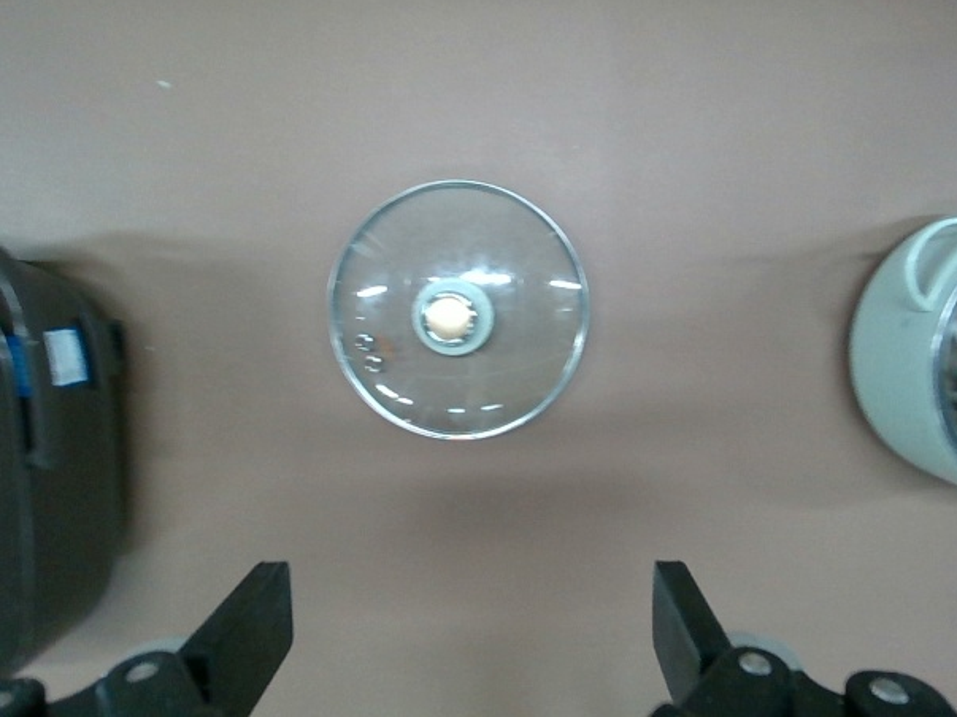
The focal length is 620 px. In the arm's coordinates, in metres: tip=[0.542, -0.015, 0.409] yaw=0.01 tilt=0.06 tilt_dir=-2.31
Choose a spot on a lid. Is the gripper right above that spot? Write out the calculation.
Lid: at (461, 295)
Going straight down, the gripper lands at: (521, 349)
Error right in the image ≈ -0.050 m
Error up in the image ≈ 0.054 m
Image right, in the arm's axes = (cos(yaw), sin(yaw)) = (cos(0.01), sin(0.01)) = (1.000, 0.010)
Image up, in the arm's axes = (-sin(yaw), cos(yaw)) = (-0.010, 1.000)
Move = error right × image right + error up × image up = -0.050 × (1.000, 0.010) + 0.054 × (-0.010, 1.000) = (-0.051, 0.053) m
New position = tip + move = (0.542, -0.015) + (-0.051, 0.053) = (0.491, 0.038) m
Distance to move = √((-0.051)² + 0.053²) = 0.074 m
Lined up (within 0.02 m)? 0.074 ≥ 0.02, so no
